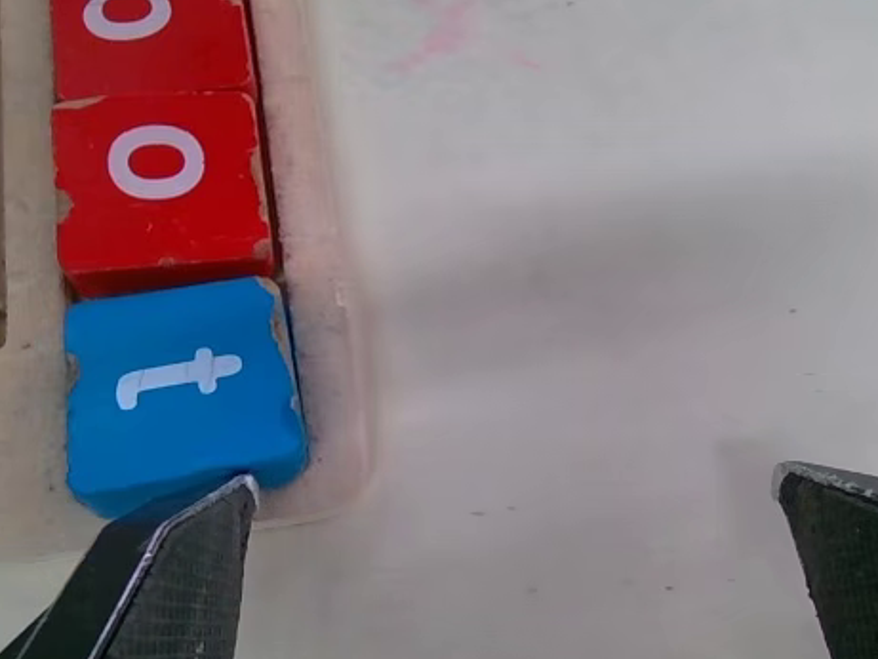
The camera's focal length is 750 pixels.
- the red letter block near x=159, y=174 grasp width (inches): 1.2
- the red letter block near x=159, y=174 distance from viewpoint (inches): 4.6
